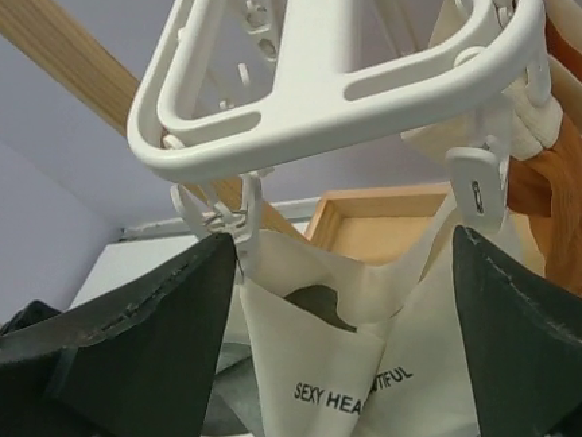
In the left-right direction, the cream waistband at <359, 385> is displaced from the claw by 0.004m to the right.
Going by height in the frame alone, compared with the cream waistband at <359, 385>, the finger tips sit higher.
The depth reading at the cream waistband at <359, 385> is 0.268m.
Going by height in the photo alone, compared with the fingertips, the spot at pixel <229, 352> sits lower.
